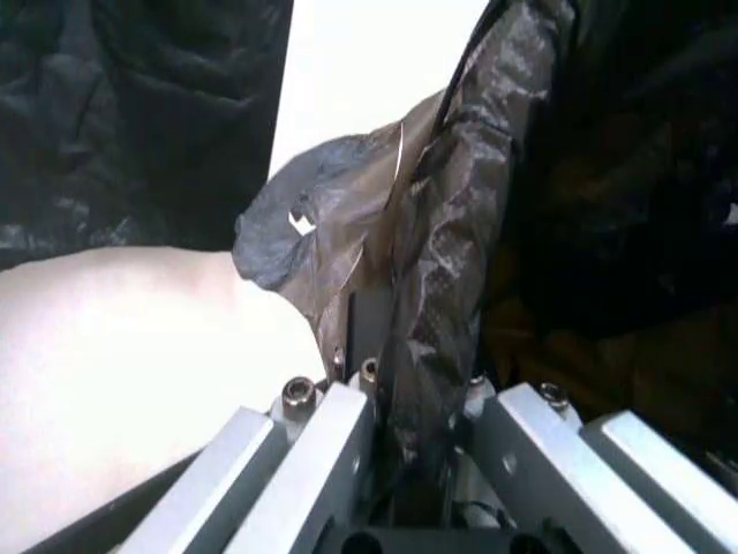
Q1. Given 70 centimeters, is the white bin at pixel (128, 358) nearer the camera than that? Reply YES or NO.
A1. YES

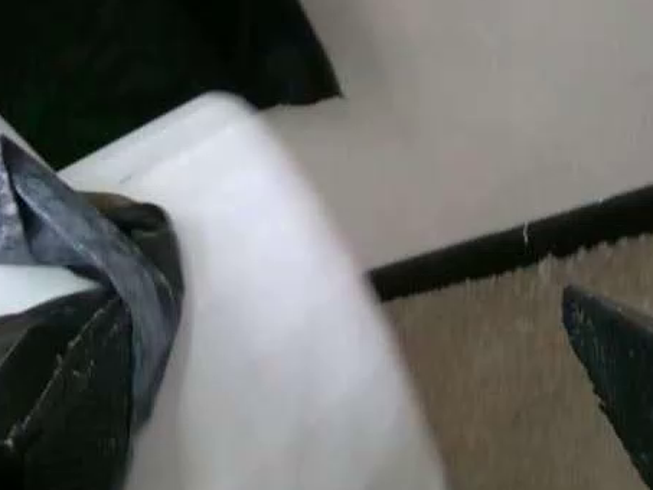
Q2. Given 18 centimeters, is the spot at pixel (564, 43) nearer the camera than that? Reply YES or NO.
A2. NO

